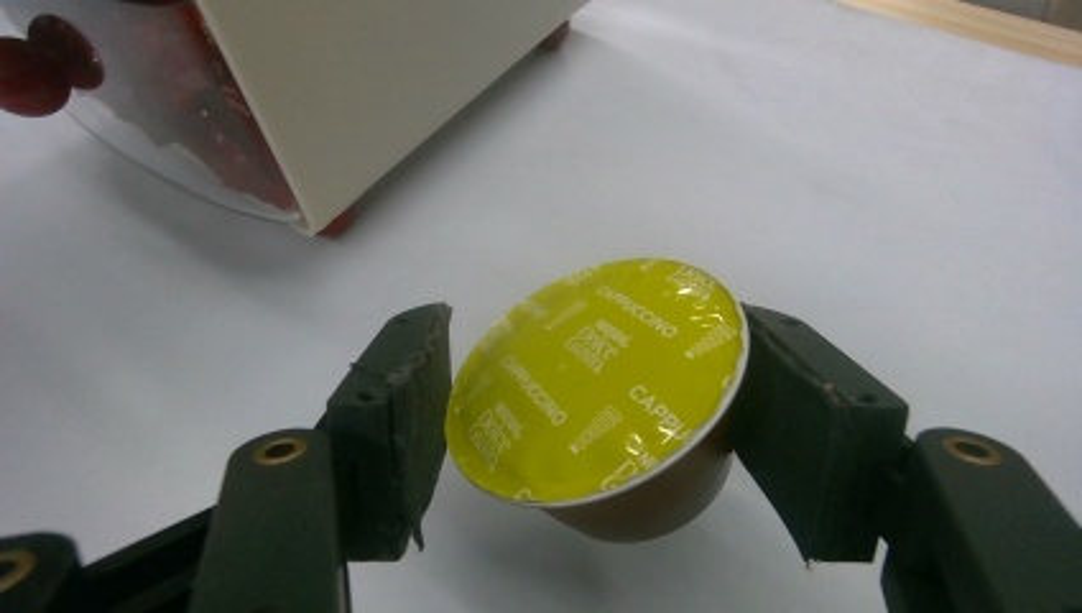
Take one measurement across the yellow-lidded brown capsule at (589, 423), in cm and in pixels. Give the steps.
Real size ≈ 4.5 cm
Opposite edges: (571, 525), (619, 261)
Size in the image = √((619 - 571)² + (525 - 261)²) = 268 px
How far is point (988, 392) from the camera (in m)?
0.147
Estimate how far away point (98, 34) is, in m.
0.121
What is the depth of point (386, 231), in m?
0.177
